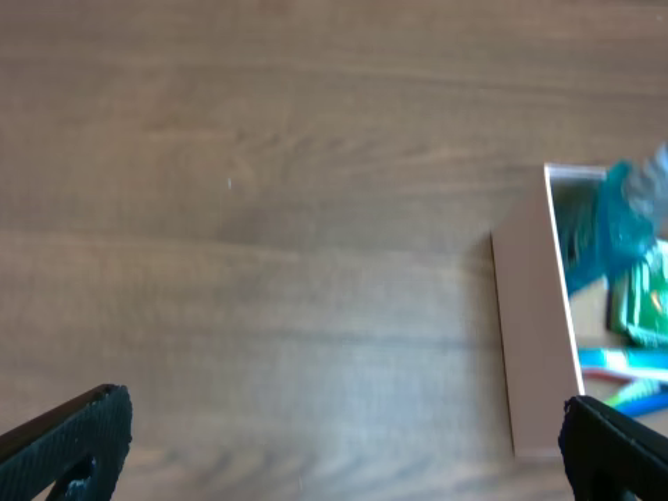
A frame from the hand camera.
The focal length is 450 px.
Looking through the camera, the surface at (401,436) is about 33 centimeters away.
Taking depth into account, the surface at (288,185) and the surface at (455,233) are 16 centimeters apart.
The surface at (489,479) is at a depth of 32 centimeters.
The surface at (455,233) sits 40 centimeters from the camera.
